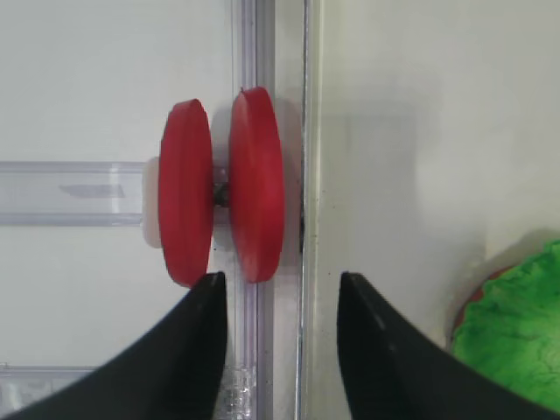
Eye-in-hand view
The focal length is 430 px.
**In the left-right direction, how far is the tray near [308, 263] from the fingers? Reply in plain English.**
The lateral offset of the tray near [308, 263] from the gripper fingertips is 1.5 cm right.

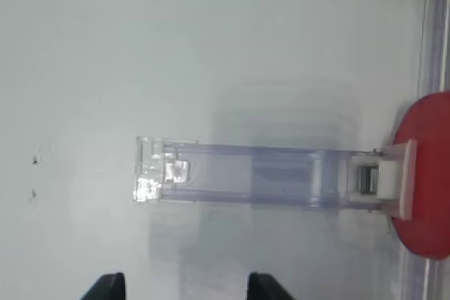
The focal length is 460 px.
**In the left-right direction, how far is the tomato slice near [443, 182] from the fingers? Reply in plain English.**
The lateral offset of the tomato slice near [443, 182] from the gripper fingertips is 11.6 cm right.

